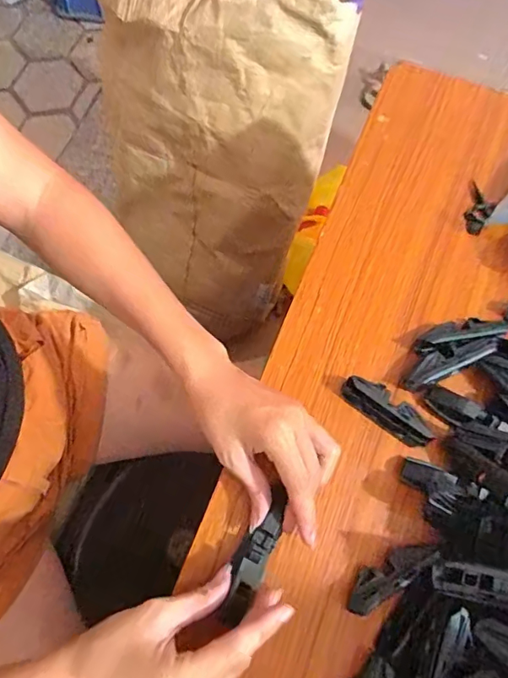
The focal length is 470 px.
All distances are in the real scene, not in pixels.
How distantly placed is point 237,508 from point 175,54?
1.841ft

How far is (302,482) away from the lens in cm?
30.2

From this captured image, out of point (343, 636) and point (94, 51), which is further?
point (94, 51)

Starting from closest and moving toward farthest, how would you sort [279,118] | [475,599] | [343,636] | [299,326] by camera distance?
1. [475,599]
2. [343,636]
3. [299,326]
4. [279,118]

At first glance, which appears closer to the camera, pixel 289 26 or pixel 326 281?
pixel 326 281

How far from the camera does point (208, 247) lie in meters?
0.82

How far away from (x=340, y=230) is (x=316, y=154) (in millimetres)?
335

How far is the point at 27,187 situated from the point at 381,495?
33.7 cm

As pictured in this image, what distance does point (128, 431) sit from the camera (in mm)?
533

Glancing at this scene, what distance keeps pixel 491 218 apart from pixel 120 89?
0.58 meters

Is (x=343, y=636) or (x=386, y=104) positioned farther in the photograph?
(x=386, y=104)

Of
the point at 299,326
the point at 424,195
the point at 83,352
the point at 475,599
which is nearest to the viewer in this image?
the point at 475,599

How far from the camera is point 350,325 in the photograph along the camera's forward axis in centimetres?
39.7

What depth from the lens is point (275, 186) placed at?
0.70m

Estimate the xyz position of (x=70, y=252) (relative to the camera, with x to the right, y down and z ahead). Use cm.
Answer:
(-13.6, -6.2, 34.3)

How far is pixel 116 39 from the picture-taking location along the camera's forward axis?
740 mm

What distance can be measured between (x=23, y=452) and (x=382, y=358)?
353 millimetres

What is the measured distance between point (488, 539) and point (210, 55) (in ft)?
1.95

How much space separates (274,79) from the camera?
24.27 inches

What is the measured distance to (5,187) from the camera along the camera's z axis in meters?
0.32

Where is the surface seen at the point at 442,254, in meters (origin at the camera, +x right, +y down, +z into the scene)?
(0.157, -0.069, 0.429)

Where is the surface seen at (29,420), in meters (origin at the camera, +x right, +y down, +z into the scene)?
(-0.232, 0.085, 0.461)

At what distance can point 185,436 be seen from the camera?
516mm
